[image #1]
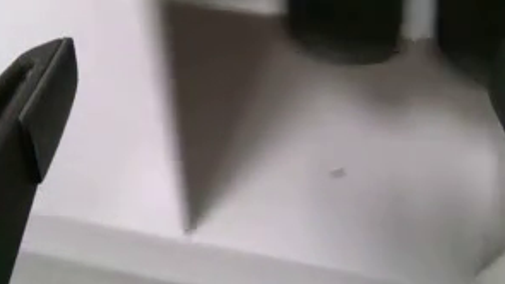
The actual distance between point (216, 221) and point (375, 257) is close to 14.0 centimetres.
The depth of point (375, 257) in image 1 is 49.0 centimetres.
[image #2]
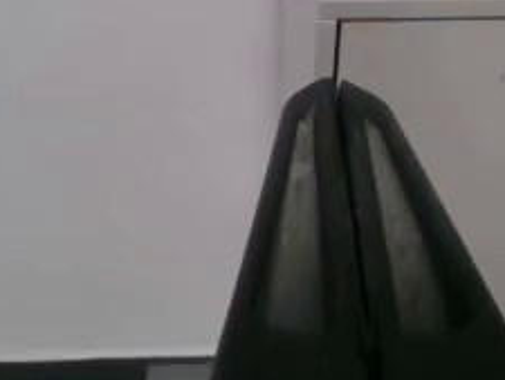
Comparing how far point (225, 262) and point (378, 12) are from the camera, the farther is point (225, 262).
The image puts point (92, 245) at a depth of 90.9 centimetres.
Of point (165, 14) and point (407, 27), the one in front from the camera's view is point (407, 27).
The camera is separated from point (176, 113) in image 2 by 77.6 centimetres.
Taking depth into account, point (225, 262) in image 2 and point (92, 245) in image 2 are 16.3 centimetres apart.
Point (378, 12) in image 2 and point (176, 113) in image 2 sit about 44.3 centimetres from each other.
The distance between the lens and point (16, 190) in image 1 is 9.8 centimetres.
